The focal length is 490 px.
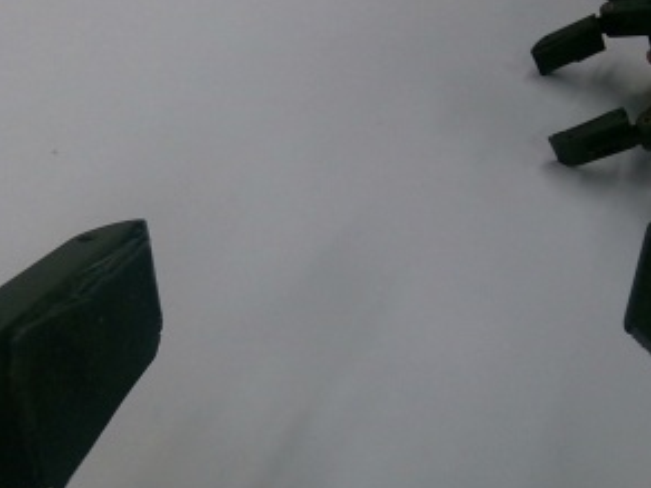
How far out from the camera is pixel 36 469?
0.063m

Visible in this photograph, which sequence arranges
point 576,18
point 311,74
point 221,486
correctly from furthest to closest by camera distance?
1. point 576,18
2. point 311,74
3. point 221,486

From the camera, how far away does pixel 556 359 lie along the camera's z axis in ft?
0.697

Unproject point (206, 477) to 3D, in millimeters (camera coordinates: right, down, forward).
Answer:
(-44, 87, 181)

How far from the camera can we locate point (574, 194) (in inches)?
10.43

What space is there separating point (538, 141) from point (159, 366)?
24.2cm

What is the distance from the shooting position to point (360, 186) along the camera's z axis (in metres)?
0.258

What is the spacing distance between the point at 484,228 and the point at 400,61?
0.134m

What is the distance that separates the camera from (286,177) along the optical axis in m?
0.257

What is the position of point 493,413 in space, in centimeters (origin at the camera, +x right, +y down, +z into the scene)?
(7.1, 7.2, 19.8)

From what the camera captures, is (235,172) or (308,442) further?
(235,172)

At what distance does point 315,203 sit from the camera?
250 mm

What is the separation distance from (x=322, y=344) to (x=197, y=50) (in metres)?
0.203

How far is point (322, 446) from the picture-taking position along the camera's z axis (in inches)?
7.43

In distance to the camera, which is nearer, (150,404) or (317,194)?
(150,404)

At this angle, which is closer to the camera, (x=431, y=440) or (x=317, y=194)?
(x=431, y=440)

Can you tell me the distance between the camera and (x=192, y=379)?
20.0cm

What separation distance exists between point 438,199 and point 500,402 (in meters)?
0.108

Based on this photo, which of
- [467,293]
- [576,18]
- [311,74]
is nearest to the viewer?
[467,293]

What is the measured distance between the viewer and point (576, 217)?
257 millimetres

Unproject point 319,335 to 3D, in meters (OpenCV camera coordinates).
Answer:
(-0.002, 0.040, 0.213)

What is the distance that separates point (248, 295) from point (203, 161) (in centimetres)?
8.2
